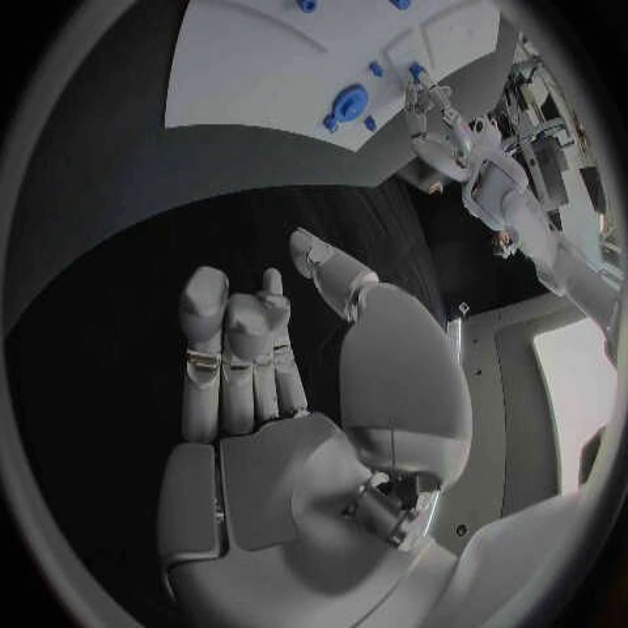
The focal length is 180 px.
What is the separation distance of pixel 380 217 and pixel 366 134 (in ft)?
5.13

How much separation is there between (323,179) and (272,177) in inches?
7.44

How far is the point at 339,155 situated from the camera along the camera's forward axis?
34.9 cm

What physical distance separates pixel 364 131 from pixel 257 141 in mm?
234

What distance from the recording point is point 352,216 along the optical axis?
1323 mm

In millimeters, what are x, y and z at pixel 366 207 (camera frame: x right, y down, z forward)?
(545, -792, 1492)

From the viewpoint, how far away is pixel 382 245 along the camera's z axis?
162.2 cm

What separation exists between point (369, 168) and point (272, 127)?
44.4 centimetres

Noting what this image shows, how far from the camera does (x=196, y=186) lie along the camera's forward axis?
206 millimetres

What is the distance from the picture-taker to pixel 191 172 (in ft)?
0.58

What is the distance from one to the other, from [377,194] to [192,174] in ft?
6.42

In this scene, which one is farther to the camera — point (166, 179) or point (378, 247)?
point (378, 247)

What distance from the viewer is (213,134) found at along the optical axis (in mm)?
150

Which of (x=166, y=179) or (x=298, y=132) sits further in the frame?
(x=298, y=132)

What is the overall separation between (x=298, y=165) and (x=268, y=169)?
7.2cm

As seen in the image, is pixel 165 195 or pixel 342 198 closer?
pixel 165 195

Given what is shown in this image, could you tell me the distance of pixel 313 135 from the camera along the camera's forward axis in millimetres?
243

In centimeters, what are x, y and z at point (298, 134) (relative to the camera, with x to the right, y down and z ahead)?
(-1.6, -23.0, 22.8)

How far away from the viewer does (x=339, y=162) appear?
0.39 metres

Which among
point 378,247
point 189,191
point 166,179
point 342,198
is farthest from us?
point 378,247

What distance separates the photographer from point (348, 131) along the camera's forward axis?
269 mm

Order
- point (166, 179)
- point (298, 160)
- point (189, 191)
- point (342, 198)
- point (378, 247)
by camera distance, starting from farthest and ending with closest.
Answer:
point (378, 247), point (342, 198), point (298, 160), point (189, 191), point (166, 179)

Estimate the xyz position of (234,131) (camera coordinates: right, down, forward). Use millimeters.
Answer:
(-93, -182, 165)
